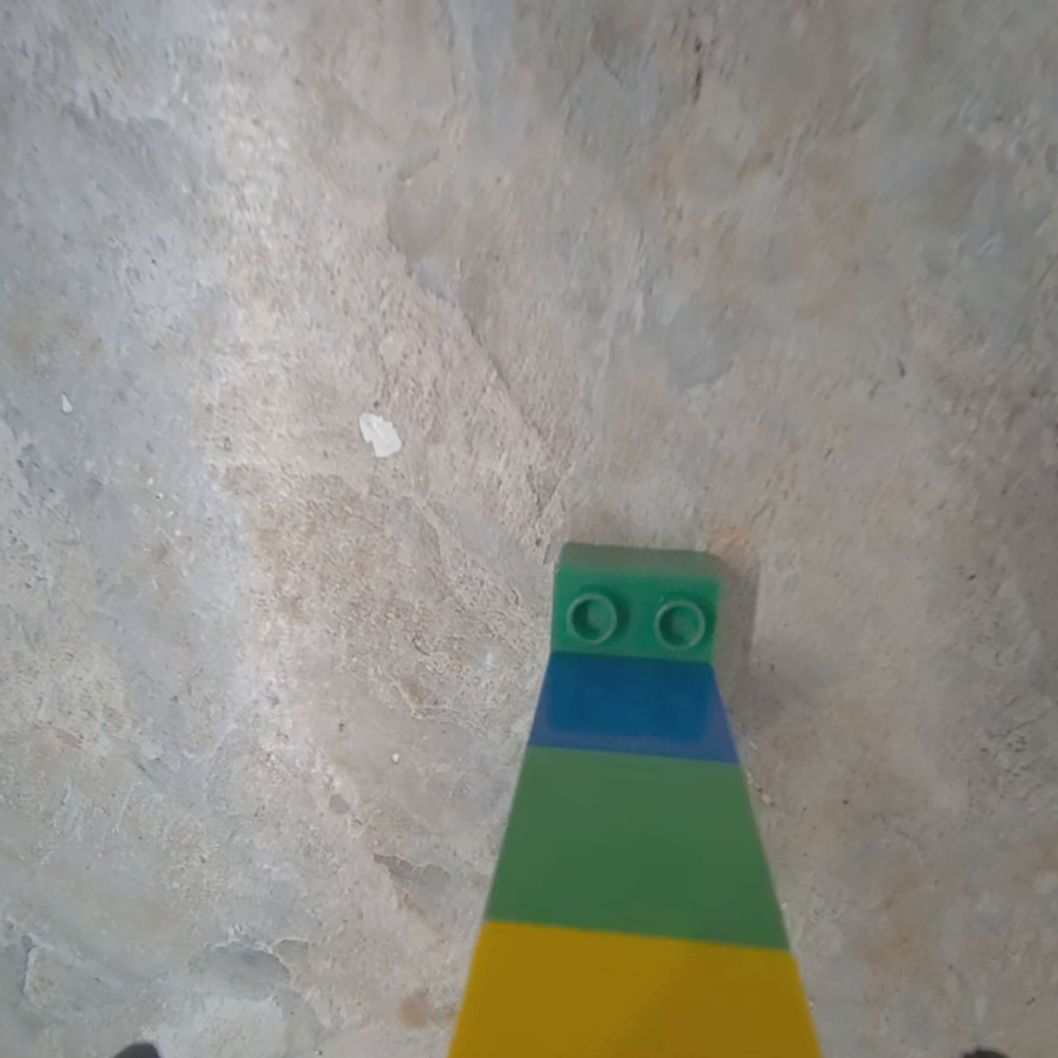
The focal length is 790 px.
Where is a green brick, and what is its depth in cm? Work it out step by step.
Location: (633, 600)
Edges: (554, 597), (719, 608)
Apparent size = √((719 - 554)² + (608 - 597)²) = 165 px
Actual size ≈ 3.2 cm
Distance = focal length · actual size / apparent size = 790 · 3.2 / 165 = 15.3 cm
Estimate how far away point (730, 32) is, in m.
0.136
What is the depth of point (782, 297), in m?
0.148
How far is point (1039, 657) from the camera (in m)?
0.166
